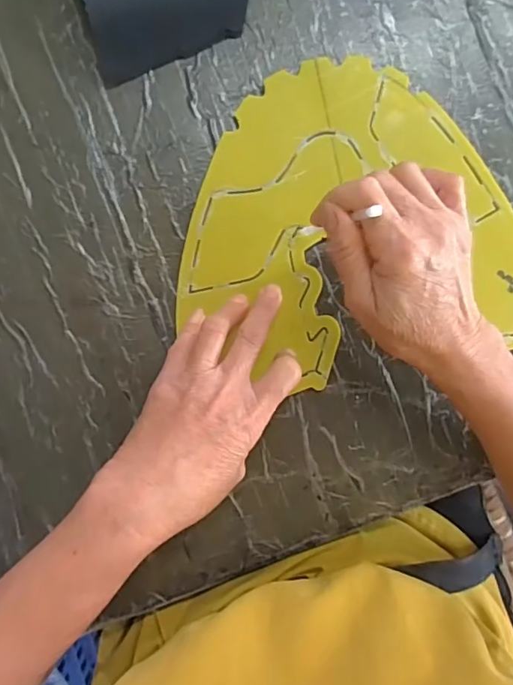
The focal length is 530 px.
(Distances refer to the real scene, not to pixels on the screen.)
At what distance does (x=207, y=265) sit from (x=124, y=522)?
172 millimetres

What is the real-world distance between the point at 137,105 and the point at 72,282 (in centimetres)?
13.0

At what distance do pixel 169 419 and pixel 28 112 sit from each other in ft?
0.763

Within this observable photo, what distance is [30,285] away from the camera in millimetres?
372

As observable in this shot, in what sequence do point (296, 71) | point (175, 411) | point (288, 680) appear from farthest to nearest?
point (296, 71), point (175, 411), point (288, 680)

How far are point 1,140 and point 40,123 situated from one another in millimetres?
28

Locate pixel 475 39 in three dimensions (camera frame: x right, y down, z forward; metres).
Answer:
(0.155, -0.214, 0.357)

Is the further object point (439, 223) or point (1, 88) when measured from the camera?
point (1, 88)

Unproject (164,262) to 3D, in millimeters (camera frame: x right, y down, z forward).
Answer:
(-63, -57, 371)

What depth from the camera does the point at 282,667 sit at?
10.67 inches

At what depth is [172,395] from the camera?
314 mm

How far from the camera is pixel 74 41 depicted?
35.9 cm

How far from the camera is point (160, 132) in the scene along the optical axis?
14.34 inches

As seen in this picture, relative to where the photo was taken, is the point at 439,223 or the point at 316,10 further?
the point at 316,10

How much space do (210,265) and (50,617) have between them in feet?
0.730

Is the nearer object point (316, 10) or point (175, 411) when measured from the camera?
point (175, 411)

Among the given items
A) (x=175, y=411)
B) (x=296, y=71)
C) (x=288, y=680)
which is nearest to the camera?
(x=288, y=680)

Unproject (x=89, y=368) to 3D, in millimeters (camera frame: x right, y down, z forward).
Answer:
(-115, 17, 376)

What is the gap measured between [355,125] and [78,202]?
0.197 metres

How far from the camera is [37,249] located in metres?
0.370

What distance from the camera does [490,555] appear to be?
0.440 m

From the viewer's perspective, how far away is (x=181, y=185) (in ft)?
1.206

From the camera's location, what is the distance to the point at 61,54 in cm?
36.0
